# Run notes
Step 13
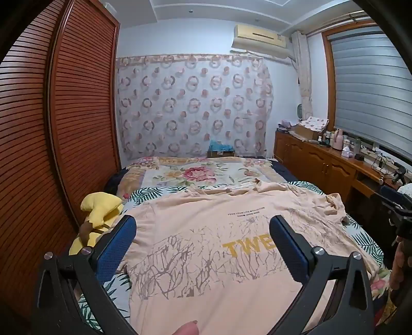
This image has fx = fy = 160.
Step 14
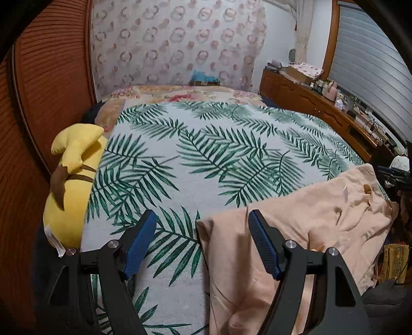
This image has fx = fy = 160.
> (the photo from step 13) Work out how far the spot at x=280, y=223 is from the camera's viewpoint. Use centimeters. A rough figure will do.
9 cm
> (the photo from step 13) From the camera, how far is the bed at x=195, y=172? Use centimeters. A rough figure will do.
129 cm
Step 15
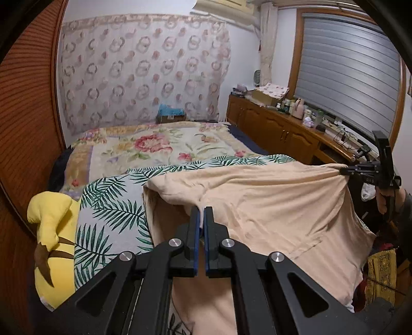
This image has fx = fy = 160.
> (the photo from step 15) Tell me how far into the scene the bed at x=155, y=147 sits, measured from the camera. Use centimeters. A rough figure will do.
101 cm
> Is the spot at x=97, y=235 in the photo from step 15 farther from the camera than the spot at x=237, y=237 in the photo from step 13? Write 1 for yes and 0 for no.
0
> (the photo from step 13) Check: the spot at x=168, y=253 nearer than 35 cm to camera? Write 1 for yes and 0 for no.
1
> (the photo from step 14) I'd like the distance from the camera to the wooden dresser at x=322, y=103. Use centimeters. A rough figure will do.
111 cm
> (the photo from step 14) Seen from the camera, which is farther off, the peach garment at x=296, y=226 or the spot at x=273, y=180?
the spot at x=273, y=180
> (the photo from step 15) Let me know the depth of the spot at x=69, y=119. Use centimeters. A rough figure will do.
138 cm
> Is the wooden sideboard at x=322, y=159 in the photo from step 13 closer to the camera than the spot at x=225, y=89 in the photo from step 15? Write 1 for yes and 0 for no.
1
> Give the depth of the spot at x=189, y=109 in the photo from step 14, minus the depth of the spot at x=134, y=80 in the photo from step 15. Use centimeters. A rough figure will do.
-119 cm
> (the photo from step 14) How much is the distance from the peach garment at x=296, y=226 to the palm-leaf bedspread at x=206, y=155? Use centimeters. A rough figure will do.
15 cm
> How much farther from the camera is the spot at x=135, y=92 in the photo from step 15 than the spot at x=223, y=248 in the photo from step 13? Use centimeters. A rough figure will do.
133 cm
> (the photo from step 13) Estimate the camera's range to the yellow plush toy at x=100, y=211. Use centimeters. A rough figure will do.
45 cm
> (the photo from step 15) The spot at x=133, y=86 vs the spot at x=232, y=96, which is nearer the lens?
the spot at x=133, y=86
